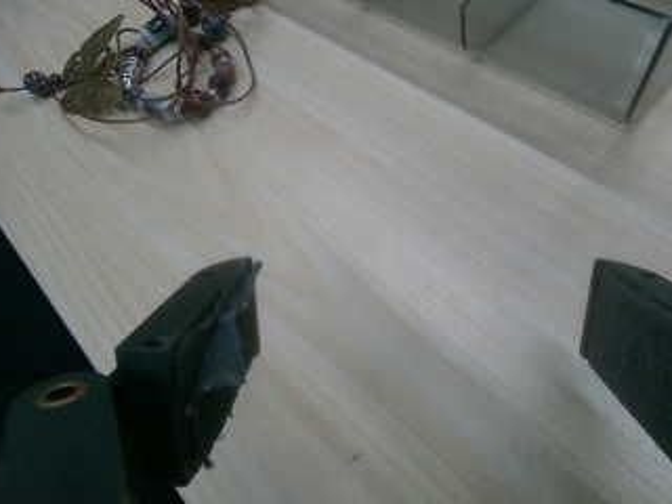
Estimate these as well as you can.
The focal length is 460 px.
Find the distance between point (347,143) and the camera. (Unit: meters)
0.16 m
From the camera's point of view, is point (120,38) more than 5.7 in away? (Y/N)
Y
